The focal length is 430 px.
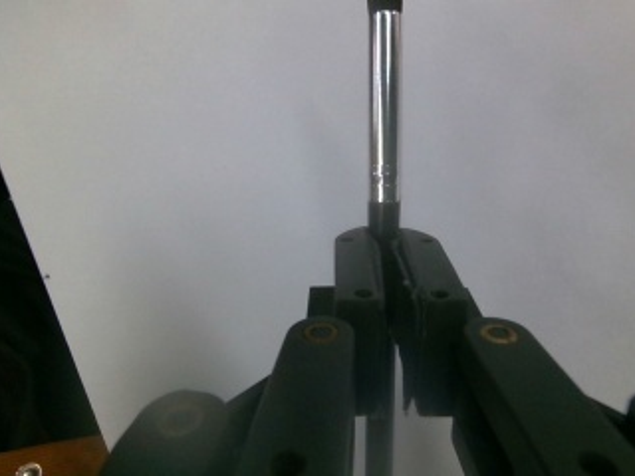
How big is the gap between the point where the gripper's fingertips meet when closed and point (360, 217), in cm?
5.7

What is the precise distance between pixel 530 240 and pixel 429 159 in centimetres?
4.8

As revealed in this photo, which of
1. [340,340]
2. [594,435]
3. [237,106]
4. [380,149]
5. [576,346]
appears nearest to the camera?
[594,435]

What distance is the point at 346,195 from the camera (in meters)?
0.17

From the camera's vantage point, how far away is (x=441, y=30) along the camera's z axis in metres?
0.17

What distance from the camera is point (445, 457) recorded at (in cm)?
14.0

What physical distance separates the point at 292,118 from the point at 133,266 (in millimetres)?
91

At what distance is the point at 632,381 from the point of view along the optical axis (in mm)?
135

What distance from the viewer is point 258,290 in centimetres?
17.0

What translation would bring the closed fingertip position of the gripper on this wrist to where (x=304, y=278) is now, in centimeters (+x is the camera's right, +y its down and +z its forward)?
(-2.1, 0.9, 5.5)

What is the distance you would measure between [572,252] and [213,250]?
5.35 inches

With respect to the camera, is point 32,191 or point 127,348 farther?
point 32,191

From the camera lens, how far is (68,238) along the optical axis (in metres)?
0.20

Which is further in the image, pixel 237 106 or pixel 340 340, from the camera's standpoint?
pixel 237 106

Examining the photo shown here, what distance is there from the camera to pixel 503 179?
0.16m

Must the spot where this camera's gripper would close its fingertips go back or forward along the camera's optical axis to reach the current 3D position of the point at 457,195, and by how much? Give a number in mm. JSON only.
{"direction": "forward", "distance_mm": 48}

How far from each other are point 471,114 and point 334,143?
0.06 meters

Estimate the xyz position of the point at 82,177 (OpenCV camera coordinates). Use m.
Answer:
(-0.105, -0.027, 0.200)

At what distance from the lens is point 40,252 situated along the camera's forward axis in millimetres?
197

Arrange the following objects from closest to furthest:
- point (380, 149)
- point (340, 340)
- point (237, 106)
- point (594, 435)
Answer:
point (594, 435) → point (340, 340) → point (380, 149) → point (237, 106)

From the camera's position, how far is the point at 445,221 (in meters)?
0.16

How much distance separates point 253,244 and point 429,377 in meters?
0.11

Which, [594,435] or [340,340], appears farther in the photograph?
[340,340]

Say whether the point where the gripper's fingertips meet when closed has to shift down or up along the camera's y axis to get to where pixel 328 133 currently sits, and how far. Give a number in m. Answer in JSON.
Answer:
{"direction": "up", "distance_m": 0.049}

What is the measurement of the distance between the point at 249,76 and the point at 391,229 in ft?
0.38

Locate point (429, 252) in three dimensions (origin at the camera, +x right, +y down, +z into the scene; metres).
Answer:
(0.025, 0.003, 0.094)

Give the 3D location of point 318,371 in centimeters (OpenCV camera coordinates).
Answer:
(0.0, 1.9, 6.1)
